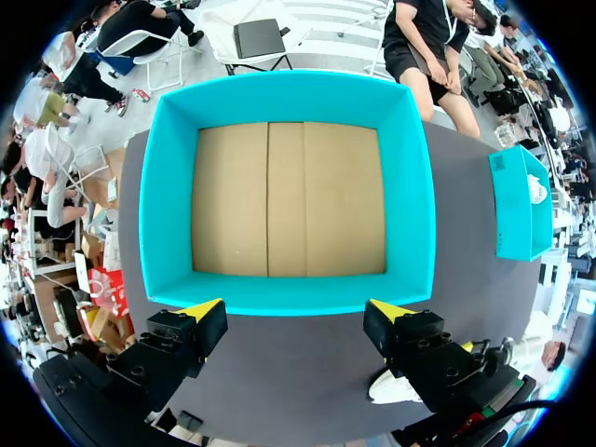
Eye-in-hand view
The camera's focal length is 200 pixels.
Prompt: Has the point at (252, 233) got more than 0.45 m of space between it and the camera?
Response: no

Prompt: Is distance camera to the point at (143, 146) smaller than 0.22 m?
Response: no

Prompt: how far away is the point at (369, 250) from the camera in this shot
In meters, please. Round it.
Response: approx. 0.33 m

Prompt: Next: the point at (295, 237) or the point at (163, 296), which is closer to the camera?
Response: the point at (163, 296)

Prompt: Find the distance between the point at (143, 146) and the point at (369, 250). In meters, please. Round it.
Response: approx. 0.54 m

